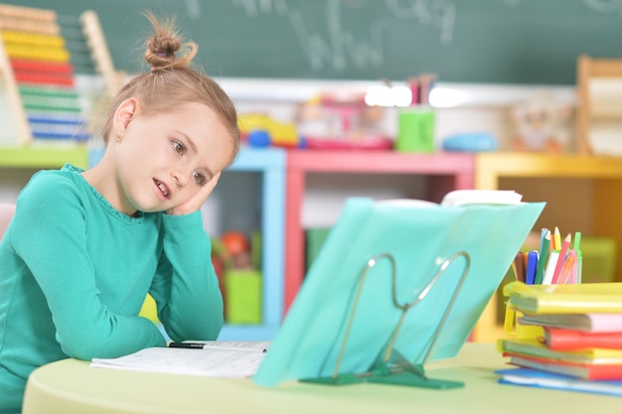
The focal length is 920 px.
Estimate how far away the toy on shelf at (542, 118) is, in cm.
321.1
